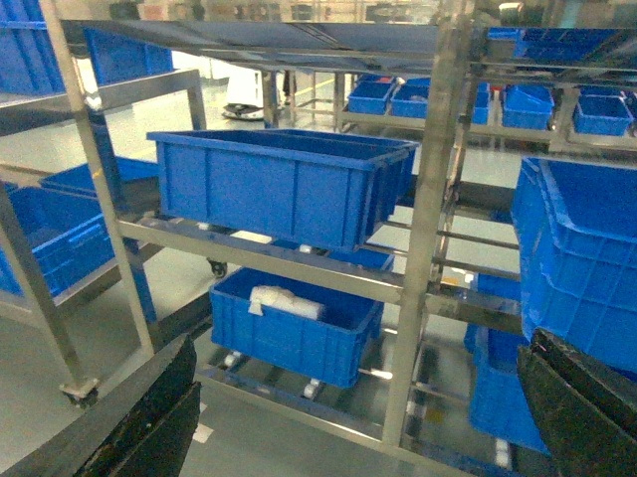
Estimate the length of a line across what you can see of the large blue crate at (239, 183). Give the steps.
Real size ≈ 45.6 cm
Opposite edges: (161, 174), (381, 200)
Size in the image = √((381 - 161)² + (200 - 174)²) = 222 px
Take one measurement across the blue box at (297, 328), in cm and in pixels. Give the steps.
Real size ≈ 40.1 cm
Opposite edges: (213, 307), (364, 345)
Size in the image = √((364 - 213)² + (345 - 307)²) = 156 px
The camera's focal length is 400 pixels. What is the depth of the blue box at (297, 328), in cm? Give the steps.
Distance from the camera = focal length · real size / size in the image = 400 · 40.1 / 156 = 102.8 cm
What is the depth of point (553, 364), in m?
0.089
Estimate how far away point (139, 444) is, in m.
0.074
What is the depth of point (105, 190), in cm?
82.6
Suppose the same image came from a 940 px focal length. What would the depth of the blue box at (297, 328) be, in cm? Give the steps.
Distance from the camera = focal length · real size / size in the image = 940 · 40.1 / 156 = 241.6 cm
